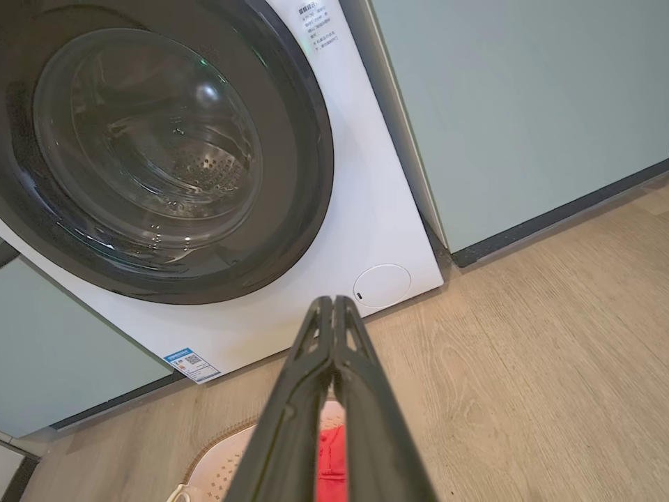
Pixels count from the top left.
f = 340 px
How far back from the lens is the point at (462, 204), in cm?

Somewhere near 59.8 centimetres.

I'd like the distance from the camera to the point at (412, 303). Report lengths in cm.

It's 72.1 centimetres away.

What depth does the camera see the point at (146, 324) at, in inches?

That's 25.8 inches.

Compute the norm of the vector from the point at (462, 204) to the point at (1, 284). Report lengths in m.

The distance is about 0.817 metres.

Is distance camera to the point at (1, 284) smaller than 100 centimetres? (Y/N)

Y

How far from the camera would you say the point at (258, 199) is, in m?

Depth: 0.511 metres.

